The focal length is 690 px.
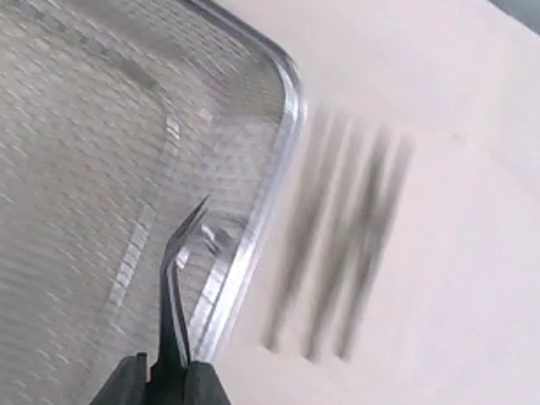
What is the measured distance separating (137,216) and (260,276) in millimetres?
76

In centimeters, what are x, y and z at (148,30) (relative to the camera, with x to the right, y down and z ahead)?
(-5.4, -7.5, 31.0)

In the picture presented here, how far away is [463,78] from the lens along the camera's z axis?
0.425 meters

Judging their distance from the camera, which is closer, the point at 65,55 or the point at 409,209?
the point at 65,55

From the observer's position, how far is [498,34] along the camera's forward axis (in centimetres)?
43.9

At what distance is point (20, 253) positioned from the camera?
0.285 m

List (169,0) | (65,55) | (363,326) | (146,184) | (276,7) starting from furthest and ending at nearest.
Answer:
(363,326)
(276,7)
(146,184)
(65,55)
(169,0)

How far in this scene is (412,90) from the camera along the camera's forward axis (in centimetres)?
40.4

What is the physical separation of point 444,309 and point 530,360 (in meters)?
0.101

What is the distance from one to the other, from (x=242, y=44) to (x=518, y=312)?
0.989 feet

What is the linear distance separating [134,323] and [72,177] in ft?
0.244

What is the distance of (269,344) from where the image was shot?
1.185ft

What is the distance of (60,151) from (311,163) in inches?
5.28

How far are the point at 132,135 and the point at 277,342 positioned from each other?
0.135 metres

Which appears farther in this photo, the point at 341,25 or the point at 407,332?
the point at 407,332

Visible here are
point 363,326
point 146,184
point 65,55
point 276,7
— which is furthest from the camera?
point 363,326

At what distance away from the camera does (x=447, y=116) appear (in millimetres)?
421

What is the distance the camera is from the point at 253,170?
28.0 centimetres

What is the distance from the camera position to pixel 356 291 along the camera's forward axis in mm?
393

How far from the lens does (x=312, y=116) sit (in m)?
0.367

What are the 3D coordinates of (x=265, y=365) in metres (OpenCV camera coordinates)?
(-0.002, 0.087, 0.361)

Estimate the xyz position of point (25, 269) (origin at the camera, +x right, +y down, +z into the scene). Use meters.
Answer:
(-0.105, 0.028, 0.286)

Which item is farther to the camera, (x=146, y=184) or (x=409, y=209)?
(x=409, y=209)
